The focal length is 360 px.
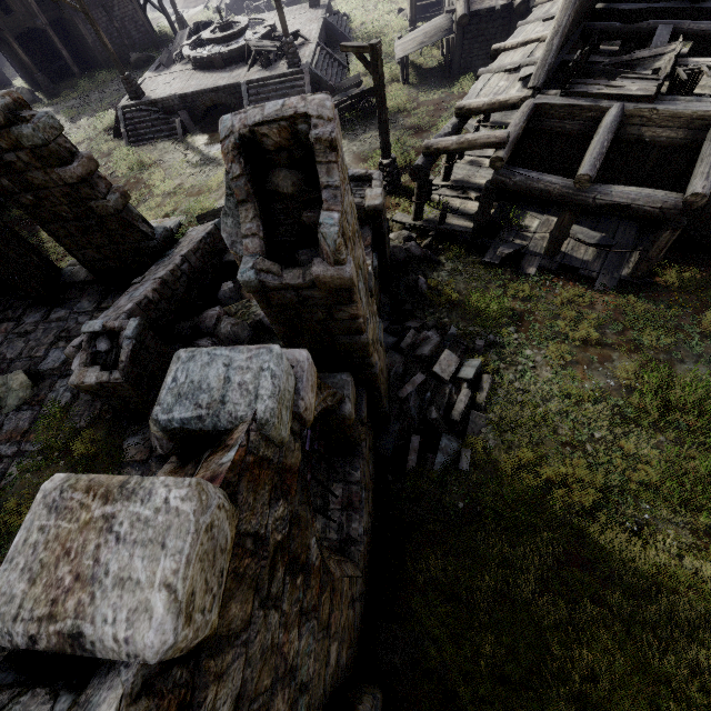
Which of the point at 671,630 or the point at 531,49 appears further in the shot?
the point at 531,49

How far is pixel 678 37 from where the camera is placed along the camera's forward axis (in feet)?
35.6

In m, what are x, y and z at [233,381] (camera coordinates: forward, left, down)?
(2.44, 0.84, 0.18)

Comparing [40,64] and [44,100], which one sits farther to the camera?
[40,64]

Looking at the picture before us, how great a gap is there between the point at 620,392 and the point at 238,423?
873cm

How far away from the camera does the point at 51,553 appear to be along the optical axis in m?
1.50

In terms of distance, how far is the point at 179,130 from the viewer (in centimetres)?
2095

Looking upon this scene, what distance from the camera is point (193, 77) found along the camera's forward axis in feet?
71.8

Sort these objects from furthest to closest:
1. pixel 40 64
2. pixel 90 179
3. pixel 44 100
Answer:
pixel 40 64
pixel 44 100
pixel 90 179

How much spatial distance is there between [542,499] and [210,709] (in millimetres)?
6758

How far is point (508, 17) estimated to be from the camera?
17047 mm

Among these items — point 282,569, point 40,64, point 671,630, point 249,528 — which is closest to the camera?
point 249,528

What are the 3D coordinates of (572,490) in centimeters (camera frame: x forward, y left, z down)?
(673, -411, 256)

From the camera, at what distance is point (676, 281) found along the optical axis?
32.0 feet

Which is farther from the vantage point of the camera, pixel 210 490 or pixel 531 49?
pixel 531 49

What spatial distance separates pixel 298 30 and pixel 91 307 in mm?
21339

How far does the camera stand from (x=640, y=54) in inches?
396

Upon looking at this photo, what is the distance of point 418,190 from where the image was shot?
11891mm

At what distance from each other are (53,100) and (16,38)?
23.7 ft

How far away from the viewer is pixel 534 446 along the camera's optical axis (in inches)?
290

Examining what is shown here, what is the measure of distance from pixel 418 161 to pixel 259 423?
11017 mm

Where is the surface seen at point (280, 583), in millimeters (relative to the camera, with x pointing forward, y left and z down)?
(2463, 520, 1582)

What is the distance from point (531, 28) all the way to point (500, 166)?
28.1 ft
